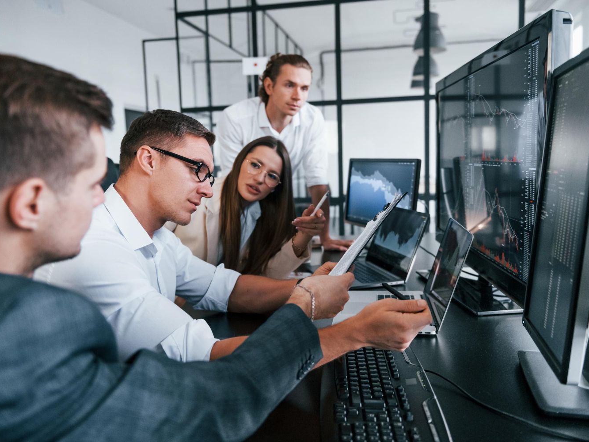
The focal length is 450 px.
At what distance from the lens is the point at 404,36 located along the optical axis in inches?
178

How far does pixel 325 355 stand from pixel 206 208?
1.28 m

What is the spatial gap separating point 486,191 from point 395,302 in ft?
1.77

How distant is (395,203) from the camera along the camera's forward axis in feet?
3.09

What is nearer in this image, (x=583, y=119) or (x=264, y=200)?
(x=583, y=119)

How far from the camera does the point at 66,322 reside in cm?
46

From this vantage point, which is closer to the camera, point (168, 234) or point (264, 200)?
point (168, 234)

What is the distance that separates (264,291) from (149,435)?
832mm

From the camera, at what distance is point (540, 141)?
34.1 inches

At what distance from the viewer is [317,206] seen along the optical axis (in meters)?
1.60

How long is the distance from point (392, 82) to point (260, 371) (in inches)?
173

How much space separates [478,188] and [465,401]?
0.67 meters

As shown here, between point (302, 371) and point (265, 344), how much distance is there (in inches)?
3.1

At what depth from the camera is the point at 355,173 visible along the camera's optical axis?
230 cm

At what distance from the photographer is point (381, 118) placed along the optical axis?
15.1ft

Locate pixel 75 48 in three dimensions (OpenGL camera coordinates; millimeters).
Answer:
(-2729, 2153, -5639)

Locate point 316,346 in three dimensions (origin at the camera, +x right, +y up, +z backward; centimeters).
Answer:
(3, -20, -70)

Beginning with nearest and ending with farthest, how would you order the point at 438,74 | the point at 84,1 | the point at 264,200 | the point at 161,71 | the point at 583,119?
the point at 583,119 < the point at 264,200 < the point at 438,74 < the point at 84,1 < the point at 161,71

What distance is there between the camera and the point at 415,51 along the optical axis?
4.40 meters

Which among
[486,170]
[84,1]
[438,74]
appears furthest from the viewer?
[84,1]

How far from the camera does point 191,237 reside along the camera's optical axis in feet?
6.26

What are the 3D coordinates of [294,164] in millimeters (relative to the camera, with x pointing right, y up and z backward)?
(-2, 353, -2813)

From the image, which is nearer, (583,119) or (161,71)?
(583,119)
